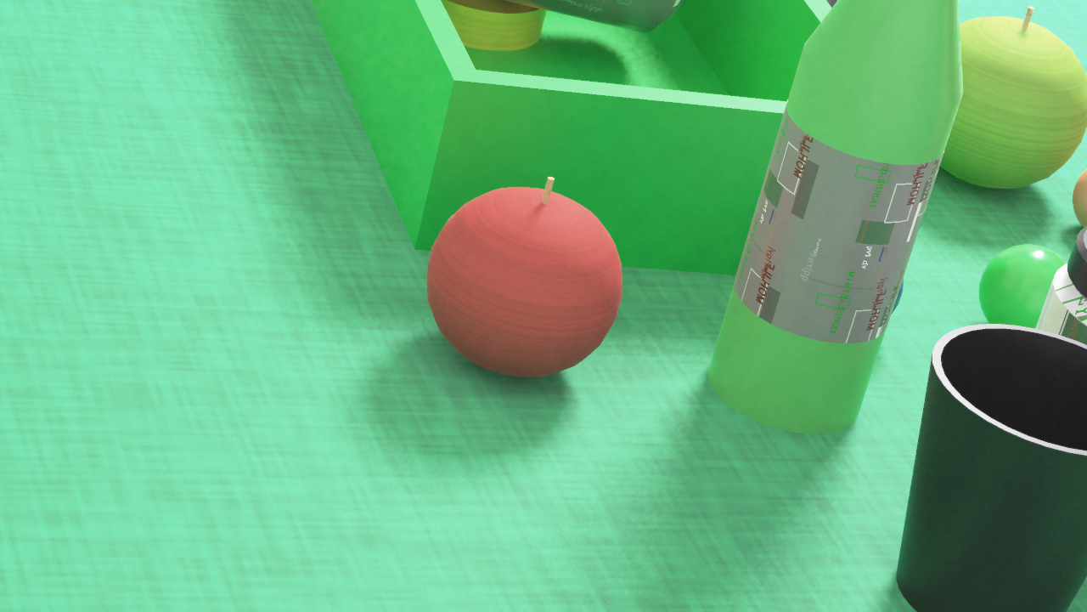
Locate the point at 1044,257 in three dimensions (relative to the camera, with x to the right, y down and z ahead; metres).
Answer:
(0.204, -0.020, 1.168)

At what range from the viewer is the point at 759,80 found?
1.301m

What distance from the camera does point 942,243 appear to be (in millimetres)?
1252

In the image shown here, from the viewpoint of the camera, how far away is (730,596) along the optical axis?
0.968 metres

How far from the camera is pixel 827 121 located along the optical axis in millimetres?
1023

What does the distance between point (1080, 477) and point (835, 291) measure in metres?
0.147

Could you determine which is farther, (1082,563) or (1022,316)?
(1022,316)

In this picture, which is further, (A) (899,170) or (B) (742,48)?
(B) (742,48)

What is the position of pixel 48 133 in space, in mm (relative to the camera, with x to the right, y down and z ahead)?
(-199, -69, 1151)

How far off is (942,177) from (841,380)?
0.271 metres

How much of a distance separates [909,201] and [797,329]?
2.50 inches

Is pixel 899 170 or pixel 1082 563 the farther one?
pixel 899 170

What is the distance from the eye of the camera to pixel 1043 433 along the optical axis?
1.008m

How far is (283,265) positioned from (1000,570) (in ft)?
1.008

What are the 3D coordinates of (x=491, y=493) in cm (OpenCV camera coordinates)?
(-1.8, 6.5, 99.0)

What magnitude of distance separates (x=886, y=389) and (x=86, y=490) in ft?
1.116

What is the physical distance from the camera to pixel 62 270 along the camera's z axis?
3.469ft

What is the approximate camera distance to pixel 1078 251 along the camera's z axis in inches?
40.85

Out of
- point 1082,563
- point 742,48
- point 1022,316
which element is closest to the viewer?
point 1082,563

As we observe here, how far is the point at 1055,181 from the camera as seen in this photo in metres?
1.341

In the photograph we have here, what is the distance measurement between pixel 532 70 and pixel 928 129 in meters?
0.322

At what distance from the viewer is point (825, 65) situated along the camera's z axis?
1.020 m

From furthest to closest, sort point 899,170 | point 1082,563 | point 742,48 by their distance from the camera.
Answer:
point 742,48
point 899,170
point 1082,563
